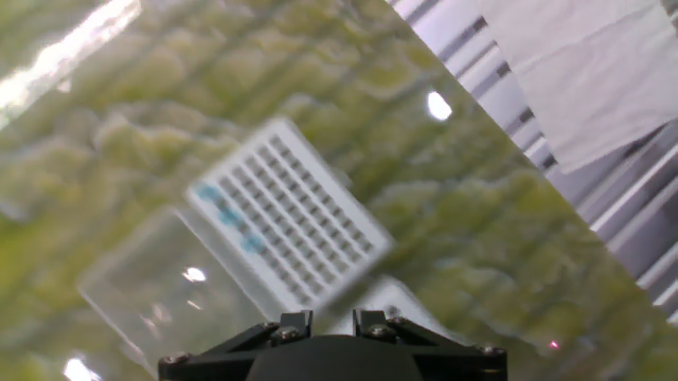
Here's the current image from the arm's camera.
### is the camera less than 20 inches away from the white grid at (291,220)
Yep.

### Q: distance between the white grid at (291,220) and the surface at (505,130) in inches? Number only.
6.5

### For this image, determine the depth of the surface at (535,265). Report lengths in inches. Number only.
13.2

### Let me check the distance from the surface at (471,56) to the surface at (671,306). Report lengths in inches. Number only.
9.2

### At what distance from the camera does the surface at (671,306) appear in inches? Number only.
13.6

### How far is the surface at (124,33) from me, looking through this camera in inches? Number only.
12.3

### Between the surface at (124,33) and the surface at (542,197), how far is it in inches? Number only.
12.3

